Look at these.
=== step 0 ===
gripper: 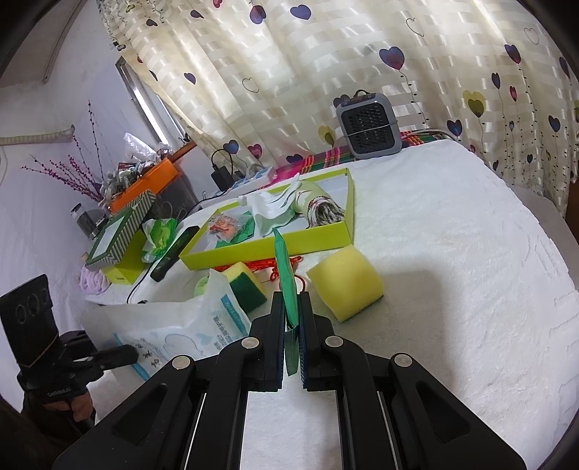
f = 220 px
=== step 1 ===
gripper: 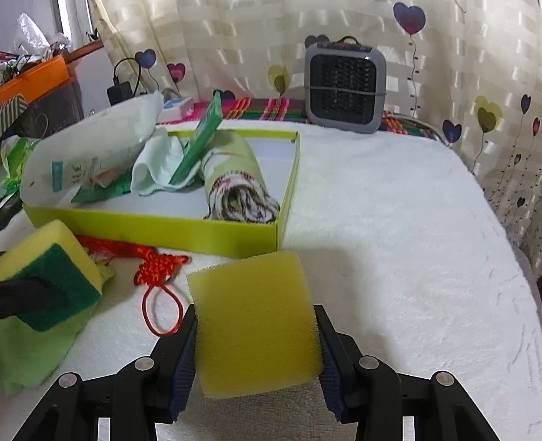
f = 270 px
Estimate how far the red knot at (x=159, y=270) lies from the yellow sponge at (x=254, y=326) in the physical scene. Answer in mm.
Around 103 millimetres
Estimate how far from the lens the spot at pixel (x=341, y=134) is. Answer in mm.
Around 355 millimetres
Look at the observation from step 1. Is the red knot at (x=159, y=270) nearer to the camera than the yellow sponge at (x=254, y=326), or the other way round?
The yellow sponge
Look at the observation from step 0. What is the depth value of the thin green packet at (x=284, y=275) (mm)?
Around 113 millimetres
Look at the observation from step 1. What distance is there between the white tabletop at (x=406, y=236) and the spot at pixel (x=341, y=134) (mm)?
Around 202 millimetres
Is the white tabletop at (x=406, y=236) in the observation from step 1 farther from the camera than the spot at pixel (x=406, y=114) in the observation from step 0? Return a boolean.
False
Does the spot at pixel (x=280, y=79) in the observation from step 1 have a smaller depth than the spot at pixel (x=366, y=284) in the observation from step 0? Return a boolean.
False
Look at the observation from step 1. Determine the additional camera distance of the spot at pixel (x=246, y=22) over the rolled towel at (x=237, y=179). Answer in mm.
Around 237 millimetres
